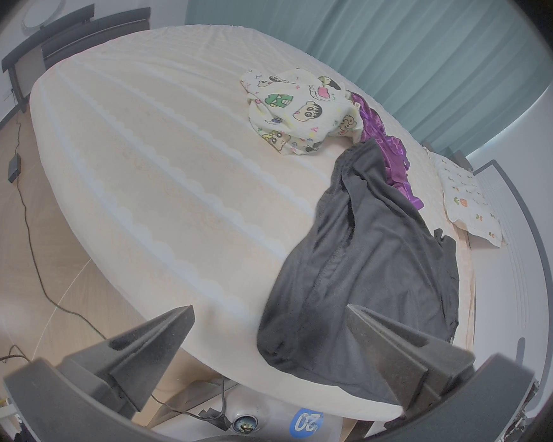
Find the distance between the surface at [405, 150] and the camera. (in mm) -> approx. 384 millimeters
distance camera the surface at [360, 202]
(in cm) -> approx. 27.0 centimeters
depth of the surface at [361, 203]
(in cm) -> approx. 27.2 centimeters
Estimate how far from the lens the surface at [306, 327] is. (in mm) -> approx. 154 millimeters
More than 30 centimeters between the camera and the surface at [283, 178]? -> no
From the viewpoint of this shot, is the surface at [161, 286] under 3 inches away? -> no
